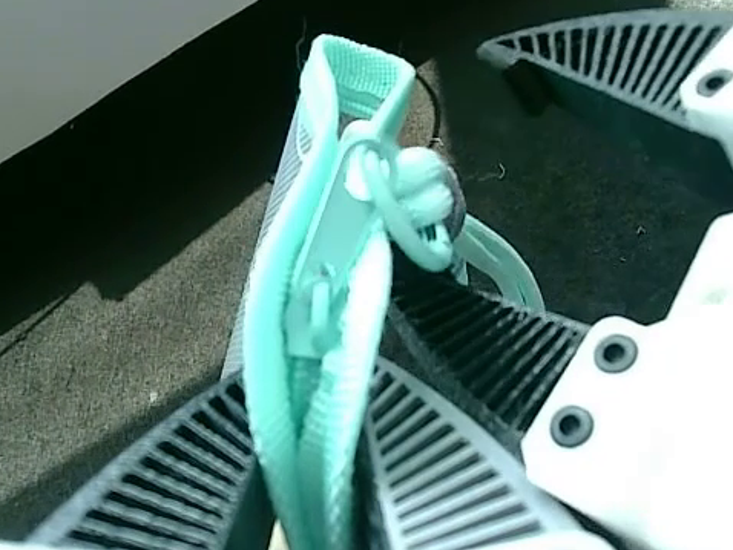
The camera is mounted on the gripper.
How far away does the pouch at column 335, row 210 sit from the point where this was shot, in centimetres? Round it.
Estimated at 11 cm.
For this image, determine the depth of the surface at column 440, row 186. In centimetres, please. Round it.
The camera is 13 cm from the surface at column 440, row 186.
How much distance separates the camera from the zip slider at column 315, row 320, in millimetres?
I'd estimate 106 mm.
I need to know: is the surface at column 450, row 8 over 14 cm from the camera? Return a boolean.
true
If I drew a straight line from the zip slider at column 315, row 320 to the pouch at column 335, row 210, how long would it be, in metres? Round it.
About 0.02 m, straight-line.
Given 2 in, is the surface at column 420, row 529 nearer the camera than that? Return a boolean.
false
